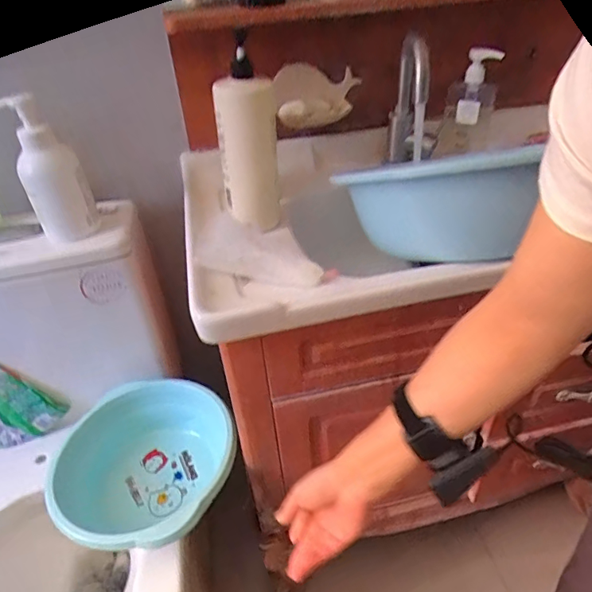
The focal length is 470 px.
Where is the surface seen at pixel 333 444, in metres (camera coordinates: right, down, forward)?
(0.057, 0.224, 0.706)

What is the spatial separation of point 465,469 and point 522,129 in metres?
0.770

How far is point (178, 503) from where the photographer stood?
2.556 ft

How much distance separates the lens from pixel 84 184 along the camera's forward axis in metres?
0.775

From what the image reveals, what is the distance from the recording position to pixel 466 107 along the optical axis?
85.6 centimetres

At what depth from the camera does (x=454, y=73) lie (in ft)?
2.730

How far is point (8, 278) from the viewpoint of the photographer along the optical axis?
70.7cm

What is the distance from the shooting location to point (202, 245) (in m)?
0.618

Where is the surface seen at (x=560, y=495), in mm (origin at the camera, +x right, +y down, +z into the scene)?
(597, 450, 1054)

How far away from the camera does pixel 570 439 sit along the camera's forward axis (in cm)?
81.9

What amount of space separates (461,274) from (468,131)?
1.399 ft

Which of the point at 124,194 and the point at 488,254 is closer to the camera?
the point at 488,254

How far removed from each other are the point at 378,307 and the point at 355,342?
6.5 centimetres

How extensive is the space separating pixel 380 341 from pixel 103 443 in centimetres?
54.1

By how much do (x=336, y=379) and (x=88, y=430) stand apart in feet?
1.554

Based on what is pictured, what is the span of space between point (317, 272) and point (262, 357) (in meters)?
0.130

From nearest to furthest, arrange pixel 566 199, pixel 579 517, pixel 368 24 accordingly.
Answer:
pixel 566 199, pixel 368 24, pixel 579 517

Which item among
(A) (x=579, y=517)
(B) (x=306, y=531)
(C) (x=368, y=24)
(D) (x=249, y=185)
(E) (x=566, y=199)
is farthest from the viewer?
(A) (x=579, y=517)

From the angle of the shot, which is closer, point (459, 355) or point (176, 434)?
point (459, 355)

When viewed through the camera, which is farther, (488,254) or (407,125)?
(407,125)

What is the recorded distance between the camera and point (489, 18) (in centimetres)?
79.6

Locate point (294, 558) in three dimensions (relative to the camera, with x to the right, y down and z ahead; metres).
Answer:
(-0.001, 0.289, 0.514)

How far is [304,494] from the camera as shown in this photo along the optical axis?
500 mm
